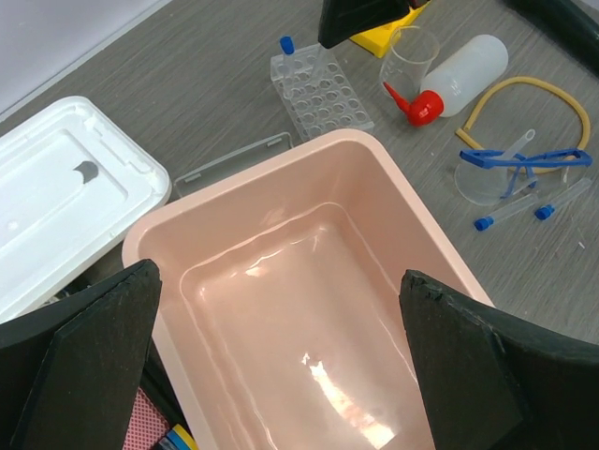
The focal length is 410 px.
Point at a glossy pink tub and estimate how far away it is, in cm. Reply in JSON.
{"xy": [285, 248], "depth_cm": 43.4}
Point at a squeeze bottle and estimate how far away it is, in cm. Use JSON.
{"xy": [461, 77], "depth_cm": 46.9}
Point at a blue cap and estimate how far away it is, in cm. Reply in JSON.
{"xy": [285, 41], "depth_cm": 50.4}
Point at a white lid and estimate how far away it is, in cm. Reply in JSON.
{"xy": [15, 220], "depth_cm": 41.4}
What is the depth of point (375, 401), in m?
0.38
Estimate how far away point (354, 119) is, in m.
0.46
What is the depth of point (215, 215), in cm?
32.2
